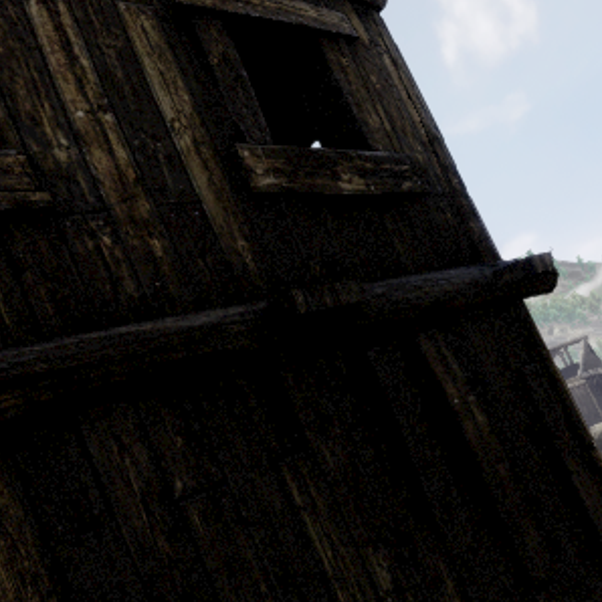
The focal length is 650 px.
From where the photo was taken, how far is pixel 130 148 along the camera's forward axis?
11.8ft

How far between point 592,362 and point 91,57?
5262 centimetres

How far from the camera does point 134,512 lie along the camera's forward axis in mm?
2746

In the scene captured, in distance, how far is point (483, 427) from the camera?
12.3 feet

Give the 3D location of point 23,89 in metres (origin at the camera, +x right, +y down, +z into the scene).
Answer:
(-1.25, -0.97, 3.50)

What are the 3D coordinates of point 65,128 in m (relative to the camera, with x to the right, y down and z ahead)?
(-1.07, -0.80, 3.50)

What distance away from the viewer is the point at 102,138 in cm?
356

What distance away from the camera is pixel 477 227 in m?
4.65

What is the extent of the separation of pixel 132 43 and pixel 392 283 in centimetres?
191

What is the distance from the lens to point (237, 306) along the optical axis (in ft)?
11.1

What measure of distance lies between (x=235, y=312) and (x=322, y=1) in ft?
9.12

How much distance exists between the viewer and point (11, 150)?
325 centimetres

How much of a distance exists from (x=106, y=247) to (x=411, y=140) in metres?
2.39

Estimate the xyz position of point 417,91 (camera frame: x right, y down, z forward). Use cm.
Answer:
(92, -157, 501)

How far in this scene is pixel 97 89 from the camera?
3.69 metres

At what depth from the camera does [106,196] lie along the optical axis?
3.42m
